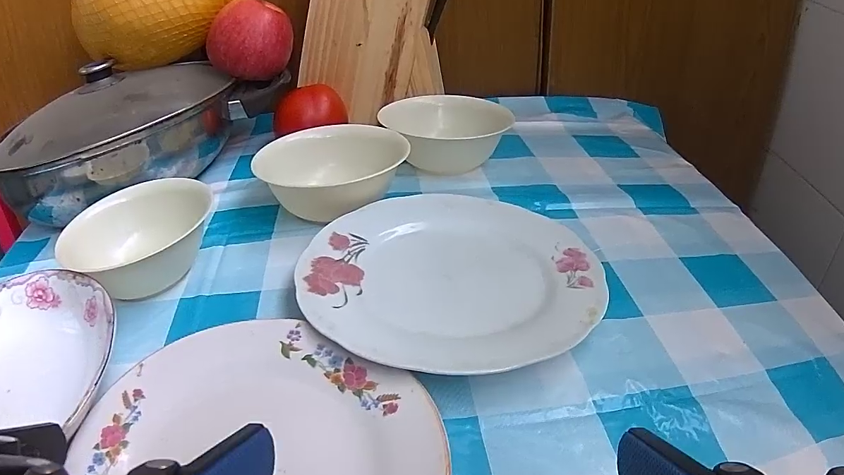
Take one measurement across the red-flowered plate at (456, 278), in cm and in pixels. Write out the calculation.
Real size ≈ 17.6 cm
Edge pixels: (294, 285), (608, 285)
Apparent size = 608 - 294 = 314 px
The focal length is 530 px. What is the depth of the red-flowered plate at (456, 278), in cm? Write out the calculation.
Depth = focal length × real size / apparent size = 530 × 17.6 / 314 = 29.7 cm
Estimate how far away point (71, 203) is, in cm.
33.2
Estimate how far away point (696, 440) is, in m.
0.226
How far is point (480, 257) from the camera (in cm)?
32.5
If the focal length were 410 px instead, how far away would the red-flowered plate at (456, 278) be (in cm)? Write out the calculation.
Depth = focal length × real size / apparent size = 410 × 17.6 / 314 = 23.0 cm
